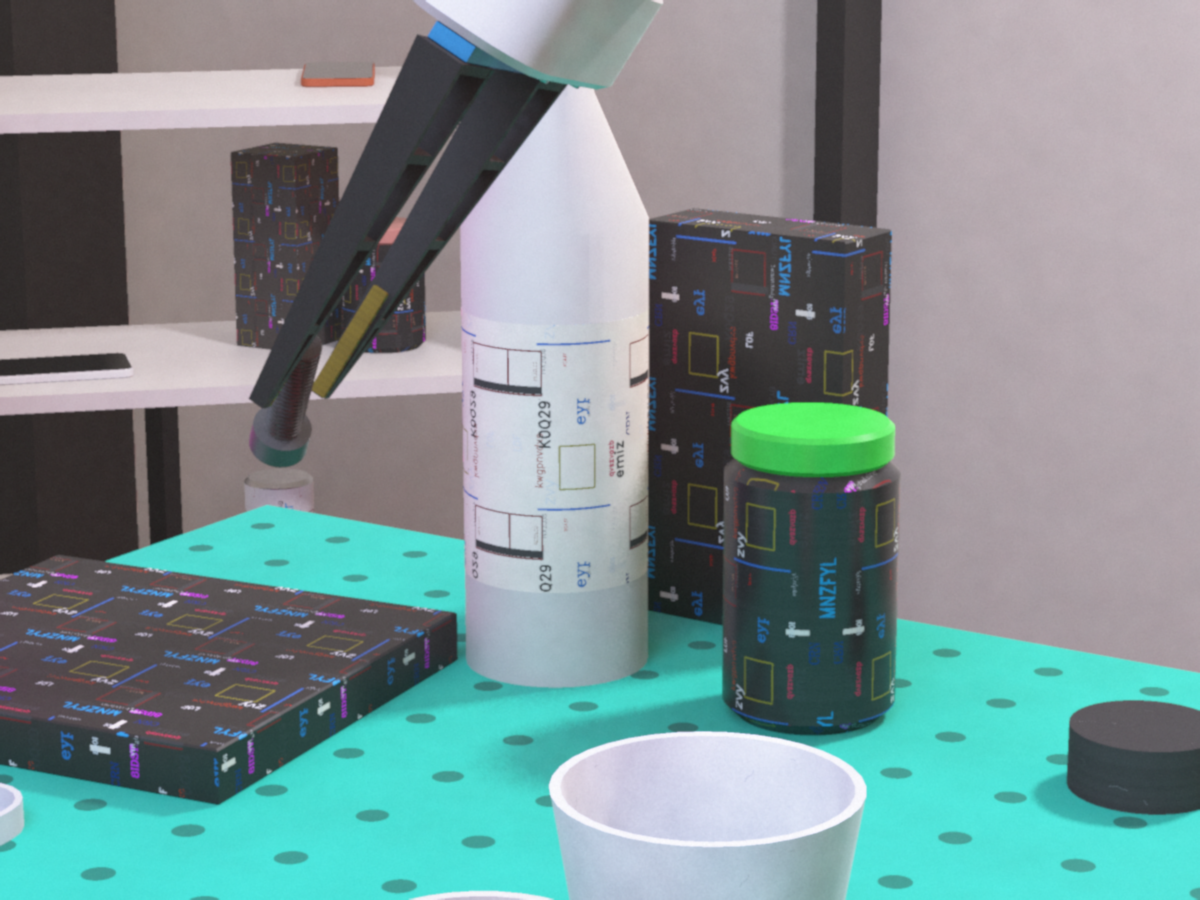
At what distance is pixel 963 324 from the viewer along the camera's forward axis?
370.9cm

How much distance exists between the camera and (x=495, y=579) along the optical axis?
113.2 centimetres

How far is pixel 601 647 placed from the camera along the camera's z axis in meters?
1.135

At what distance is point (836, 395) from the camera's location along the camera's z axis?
1.155m

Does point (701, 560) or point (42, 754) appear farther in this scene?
point (701, 560)

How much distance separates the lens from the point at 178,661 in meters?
1.099

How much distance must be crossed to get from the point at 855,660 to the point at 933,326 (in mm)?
2699

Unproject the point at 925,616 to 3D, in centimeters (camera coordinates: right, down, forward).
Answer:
(44.7, 22.9, 383.3)

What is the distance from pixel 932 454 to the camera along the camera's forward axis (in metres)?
3.775

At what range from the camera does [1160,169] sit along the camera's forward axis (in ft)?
11.532

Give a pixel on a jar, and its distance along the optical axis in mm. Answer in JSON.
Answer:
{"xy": [810, 568], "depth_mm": 1056}

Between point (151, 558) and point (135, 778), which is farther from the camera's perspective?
point (151, 558)

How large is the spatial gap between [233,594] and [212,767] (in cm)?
18.9

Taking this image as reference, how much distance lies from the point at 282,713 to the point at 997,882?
276 mm

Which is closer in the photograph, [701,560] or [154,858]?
[154,858]

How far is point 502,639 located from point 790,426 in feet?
0.518

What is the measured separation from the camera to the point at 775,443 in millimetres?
1051

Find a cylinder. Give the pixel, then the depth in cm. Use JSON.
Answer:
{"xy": [1136, 756], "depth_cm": 99.4}

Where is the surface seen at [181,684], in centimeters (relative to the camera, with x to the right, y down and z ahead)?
(-16.1, 9.0, 107.2)
